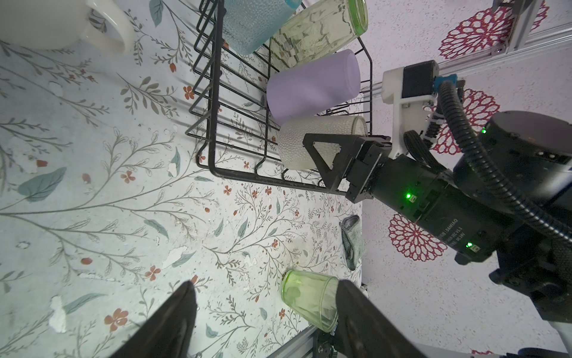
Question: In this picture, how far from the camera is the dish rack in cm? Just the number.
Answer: 32.6

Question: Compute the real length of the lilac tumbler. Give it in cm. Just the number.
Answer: 14.3

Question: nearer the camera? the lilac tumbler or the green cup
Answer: lilac tumbler

